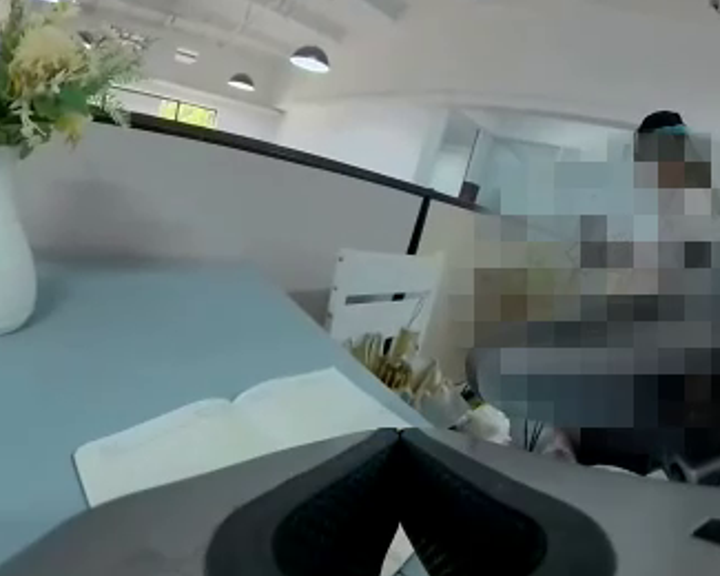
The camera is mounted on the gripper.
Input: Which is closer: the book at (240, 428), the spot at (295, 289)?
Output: the book at (240, 428)
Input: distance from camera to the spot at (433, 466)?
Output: 0.088 m
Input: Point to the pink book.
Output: The camera can't see the pink book from here.
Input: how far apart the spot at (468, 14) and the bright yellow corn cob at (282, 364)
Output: There isn't a bright yellow corn cob in this view.
